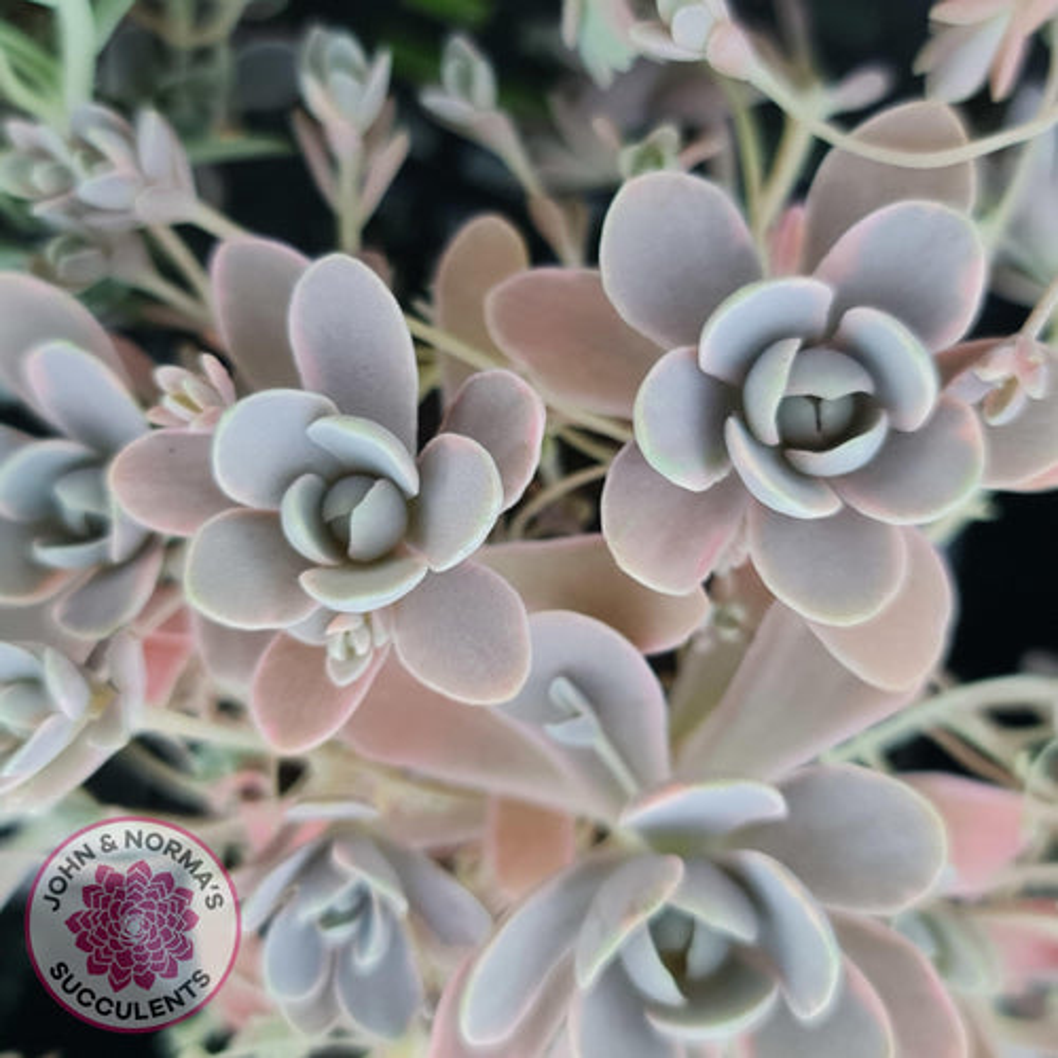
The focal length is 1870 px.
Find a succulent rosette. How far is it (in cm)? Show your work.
Position in the image: (779, 384)
Edges: (703, 180), (889, 684)
Size in the image = sqrt((889 - 703)^2 + (684 - 180)^2) = 537 px
Physical size ≈ 6.3 cm
Depth = focal length * physical size / size in the image = 1870 * 6.3 / 537 = 21.9 cm
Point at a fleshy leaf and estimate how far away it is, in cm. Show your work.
Position in the image: (855, 838)
Edges: (760, 824), (942, 868)
Size in the image = sqrt((942 - 760)^2 + (868 - 824)^2) = 187 px
Physical size ≈ 2.4 cm
Depth = focal length * physical size / size in the image = 1870 * 2.4 / 187 = 24.0 cm
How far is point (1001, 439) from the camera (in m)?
0.22
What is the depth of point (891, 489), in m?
0.22
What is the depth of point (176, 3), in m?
0.29
